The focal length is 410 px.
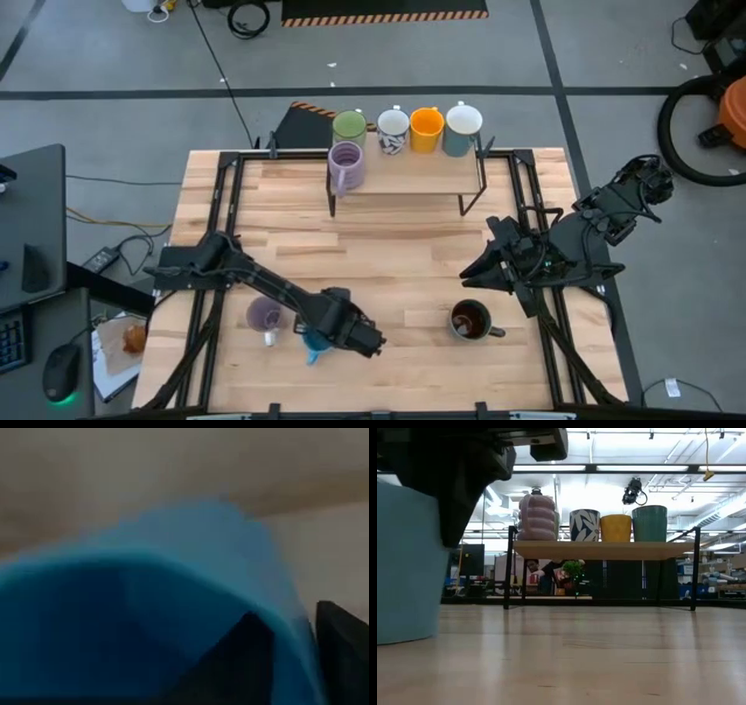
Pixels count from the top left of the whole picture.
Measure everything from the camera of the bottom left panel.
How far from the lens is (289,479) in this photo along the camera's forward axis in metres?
0.159

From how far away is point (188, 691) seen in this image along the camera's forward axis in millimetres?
62

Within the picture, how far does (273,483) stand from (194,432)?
3.7cm

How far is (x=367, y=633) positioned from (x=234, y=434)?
10.4 centimetres

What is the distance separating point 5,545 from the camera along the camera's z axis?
0.195 m

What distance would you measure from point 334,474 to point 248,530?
42mm

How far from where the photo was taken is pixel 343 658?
0.075m

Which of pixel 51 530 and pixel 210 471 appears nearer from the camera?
pixel 210 471

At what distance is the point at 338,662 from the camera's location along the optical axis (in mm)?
79

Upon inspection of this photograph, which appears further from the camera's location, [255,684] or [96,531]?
[96,531]

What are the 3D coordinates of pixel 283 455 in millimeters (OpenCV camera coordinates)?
(39, -44, 156)

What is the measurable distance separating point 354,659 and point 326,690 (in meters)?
0.022

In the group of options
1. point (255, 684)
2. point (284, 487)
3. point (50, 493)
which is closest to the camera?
point (255, 684)

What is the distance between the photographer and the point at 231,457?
0.527 ft

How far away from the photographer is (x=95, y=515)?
7.15 inches

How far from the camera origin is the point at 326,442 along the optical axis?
15.1 cm

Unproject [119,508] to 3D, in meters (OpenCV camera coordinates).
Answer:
(-0.026, -0.024, 0.178)
